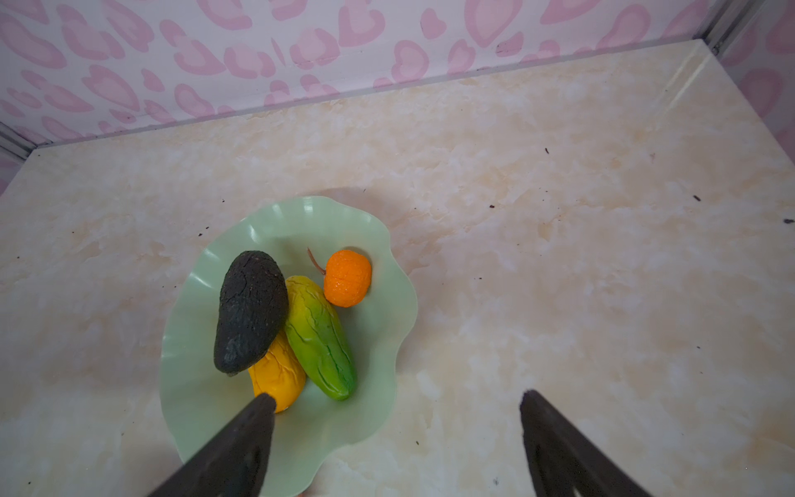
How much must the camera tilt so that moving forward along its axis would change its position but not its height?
63°
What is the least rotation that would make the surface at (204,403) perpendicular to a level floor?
39°
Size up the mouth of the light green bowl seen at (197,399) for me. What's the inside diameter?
8.3 inches
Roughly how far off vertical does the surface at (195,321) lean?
44°
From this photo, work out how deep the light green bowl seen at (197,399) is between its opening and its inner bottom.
2.1 inches
